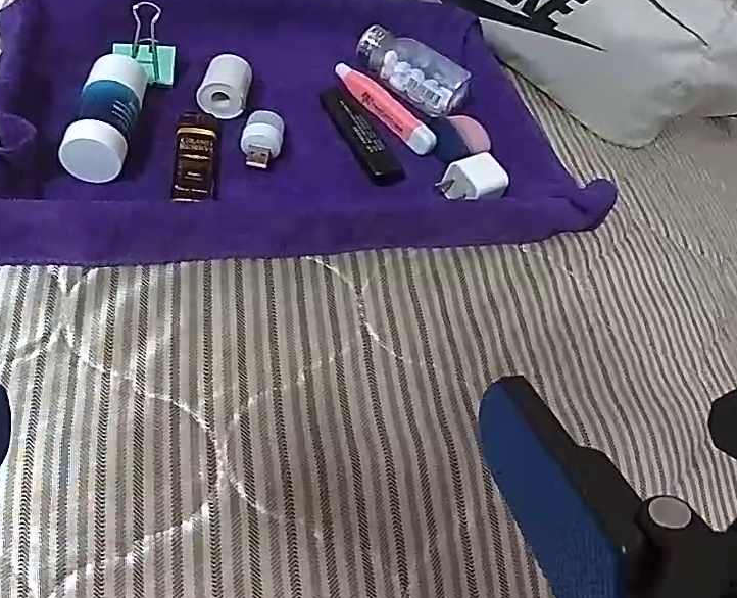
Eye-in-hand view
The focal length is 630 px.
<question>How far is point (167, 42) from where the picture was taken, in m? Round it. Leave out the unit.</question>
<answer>0.39</answer>
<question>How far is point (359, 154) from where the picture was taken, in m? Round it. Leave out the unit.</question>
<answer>0.37</answer>
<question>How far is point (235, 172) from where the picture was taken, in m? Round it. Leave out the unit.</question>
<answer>0.35</answer>
